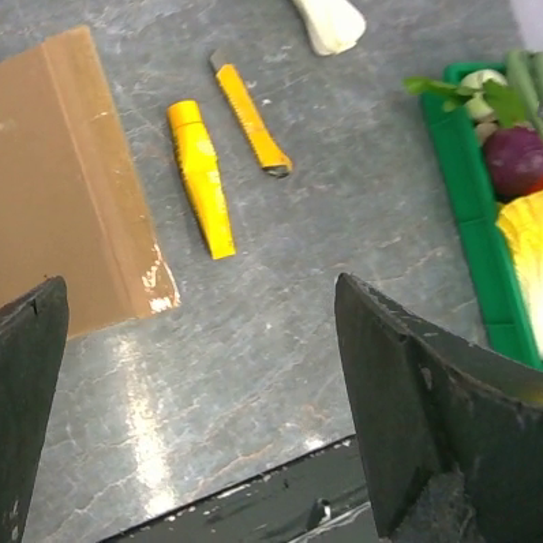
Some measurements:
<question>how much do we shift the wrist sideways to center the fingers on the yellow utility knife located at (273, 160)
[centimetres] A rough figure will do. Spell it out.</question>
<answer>right: seven centimetres</answer>
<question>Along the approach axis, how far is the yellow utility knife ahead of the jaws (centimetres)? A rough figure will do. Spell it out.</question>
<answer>thirty-one centimetres</answer>
